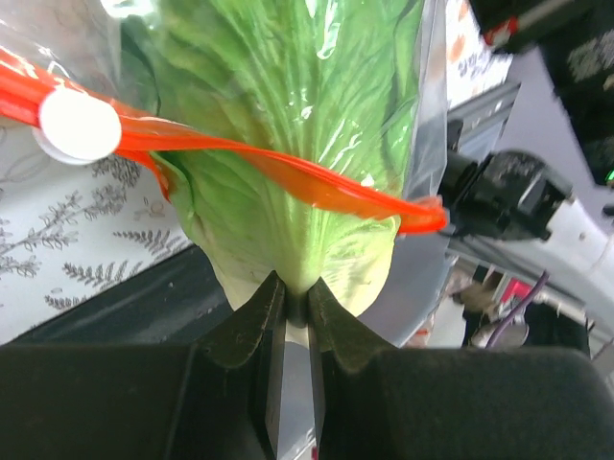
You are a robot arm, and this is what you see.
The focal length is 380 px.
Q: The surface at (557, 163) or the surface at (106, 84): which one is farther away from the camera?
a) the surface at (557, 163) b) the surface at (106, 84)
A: a)
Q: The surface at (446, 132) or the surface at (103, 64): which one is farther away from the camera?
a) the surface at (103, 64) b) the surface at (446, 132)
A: b)
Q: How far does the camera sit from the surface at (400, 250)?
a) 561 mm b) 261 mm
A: a)
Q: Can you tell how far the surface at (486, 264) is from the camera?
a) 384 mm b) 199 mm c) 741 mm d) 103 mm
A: c)
